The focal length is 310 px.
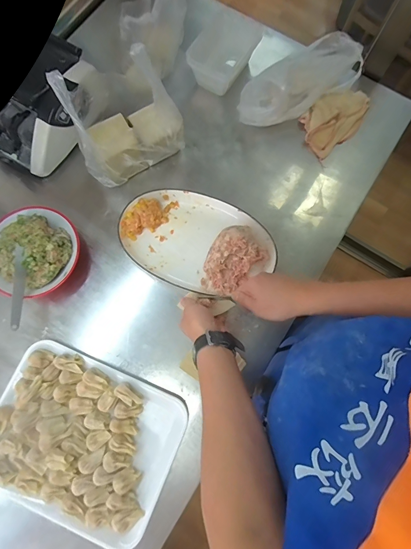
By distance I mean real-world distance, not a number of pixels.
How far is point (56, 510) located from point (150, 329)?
0.33 m

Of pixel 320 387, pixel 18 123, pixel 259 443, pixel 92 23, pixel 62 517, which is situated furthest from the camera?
pixel 92 23

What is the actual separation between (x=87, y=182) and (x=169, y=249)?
0.24 m

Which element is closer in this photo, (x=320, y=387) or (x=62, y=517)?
(x=320, y=387)

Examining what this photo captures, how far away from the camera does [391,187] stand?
1.64 metres

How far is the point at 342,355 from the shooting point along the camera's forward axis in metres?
0.32

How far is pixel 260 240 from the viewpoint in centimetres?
62.5

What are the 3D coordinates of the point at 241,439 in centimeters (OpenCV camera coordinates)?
(4.0, 18.2, 34.4)

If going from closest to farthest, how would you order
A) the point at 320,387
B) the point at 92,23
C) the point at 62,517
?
the point at 320,387
the point at 62,517
the point at 92,23

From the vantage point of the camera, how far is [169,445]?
56.0 centimetres

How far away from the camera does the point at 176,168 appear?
0.69 meters

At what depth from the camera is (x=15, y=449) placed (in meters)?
0.52

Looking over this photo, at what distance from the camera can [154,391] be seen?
1.851 feet

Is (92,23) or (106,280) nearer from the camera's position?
(106,280)

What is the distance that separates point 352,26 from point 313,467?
73.43 inches

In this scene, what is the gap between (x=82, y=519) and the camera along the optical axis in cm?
50.9

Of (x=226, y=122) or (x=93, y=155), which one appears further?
(x=226, y=122)

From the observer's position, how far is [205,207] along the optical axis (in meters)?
0.64

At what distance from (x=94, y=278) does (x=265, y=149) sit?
1.523 feet

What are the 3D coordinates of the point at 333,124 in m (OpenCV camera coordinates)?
(0.287, -0.335, 0.699)

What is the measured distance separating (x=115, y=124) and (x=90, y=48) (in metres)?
0.56

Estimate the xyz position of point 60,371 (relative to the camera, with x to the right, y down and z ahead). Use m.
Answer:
(-0.266, 0.177, 0.570)

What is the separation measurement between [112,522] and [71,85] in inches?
30.40
